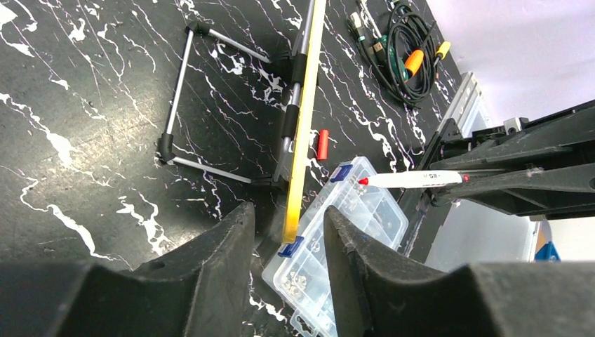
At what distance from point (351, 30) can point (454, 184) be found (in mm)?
377

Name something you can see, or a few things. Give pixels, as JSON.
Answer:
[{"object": "whiteboard", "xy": [306, 126]}, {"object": "parts box", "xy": [365, 225]}]

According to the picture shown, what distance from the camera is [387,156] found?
0.503 m

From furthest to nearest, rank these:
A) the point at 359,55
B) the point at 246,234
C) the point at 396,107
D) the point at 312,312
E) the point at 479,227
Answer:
the point at 479,227 → the point at 396,107 → the point at 359,55 → the point at 312,312 → the point at 246,234

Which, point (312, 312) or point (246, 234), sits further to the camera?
point (312, 312)

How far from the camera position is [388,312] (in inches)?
2.11

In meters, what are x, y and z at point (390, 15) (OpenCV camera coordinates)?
(0.181, -0.287, 0.552)

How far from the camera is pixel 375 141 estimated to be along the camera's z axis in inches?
19.20

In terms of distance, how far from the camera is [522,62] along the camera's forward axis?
2.214 ft

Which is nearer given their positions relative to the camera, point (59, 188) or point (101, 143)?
point (59, 188)

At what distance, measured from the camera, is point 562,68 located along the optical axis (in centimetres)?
64.3

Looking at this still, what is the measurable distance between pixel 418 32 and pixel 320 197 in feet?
1.458

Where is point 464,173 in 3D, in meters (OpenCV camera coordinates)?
(0.110, 0.001, 0.191)

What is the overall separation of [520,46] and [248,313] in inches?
30.13

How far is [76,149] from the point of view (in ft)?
0.805

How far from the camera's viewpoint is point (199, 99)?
0.315 m

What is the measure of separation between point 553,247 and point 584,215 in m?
2.541

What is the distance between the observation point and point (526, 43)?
642mm
